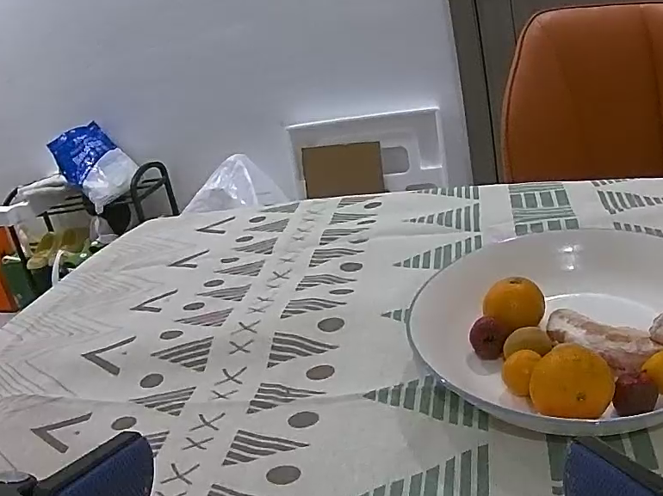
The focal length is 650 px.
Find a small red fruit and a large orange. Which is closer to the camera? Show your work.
Small red fruit: at (487, 335), depth ≈ 37.6 cm
Large orange: at (573, 382), depth ≈ 30.1 cm
Compare the depths: 30.1 < 37.6
Answer: large orange
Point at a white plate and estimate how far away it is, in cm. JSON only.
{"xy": [616, 278], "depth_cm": 41.2}
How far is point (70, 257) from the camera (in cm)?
192.8
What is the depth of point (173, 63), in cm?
191.0
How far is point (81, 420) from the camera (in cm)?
40.9
